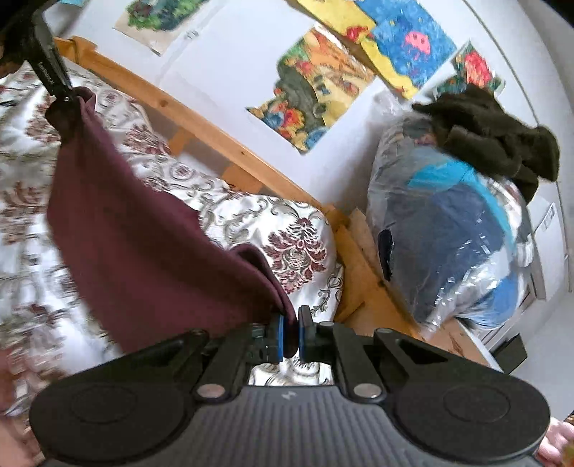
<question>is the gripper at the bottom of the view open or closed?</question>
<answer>it looks closed</answer>
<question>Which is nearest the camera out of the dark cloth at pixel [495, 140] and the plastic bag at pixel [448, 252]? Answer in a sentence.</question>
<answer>Between the dark cloth at pixel [495, 140] and the plastic bag at pixel [448, 252], the one that comes first in depth is the plastic bag.</answer>
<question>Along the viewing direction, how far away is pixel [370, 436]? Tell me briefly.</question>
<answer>Pixel [370, 436] is at a depth of 0.041 m.</answer>
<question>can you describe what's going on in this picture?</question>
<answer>a tilted view of a bed with a floral sheet, where a maroon garment is being held up by a gripper on the left, with a stuffed clear plastic bag on the right and colorful pictures on the wall.</answer>
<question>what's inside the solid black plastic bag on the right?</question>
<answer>the bag is clear, not black, with bluish items inside</answer>
